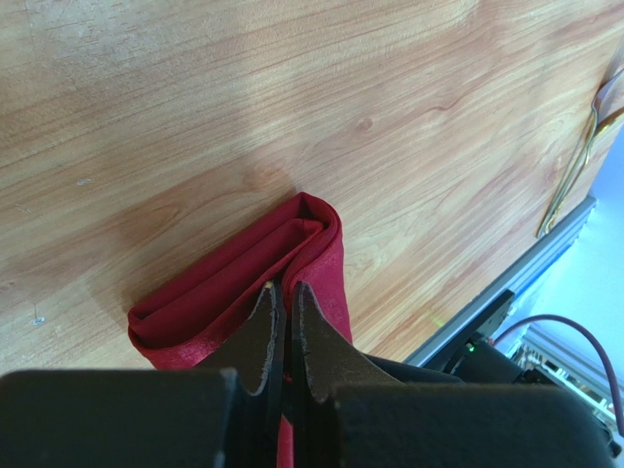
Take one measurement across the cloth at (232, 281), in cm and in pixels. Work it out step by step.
Physical size: about 7.4 cm
Endpoints: (150, 295), (343, 264)
Apparent size = sqrt((343 - 150)^2 + (295 - 264)^2) = 195 px
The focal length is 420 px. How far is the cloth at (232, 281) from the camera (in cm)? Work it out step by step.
Distance = focal length * physical size / apparent size = 420 * 7.4 / 195 = 15.9 cm
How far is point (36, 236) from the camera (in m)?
0.108
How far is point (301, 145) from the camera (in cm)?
15.3
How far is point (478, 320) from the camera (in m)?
0.459
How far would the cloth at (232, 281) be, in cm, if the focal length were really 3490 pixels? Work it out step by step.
Distance = focal length * physical size / apparent size = 3490 * 7.4 / 195 = 132.4 cm
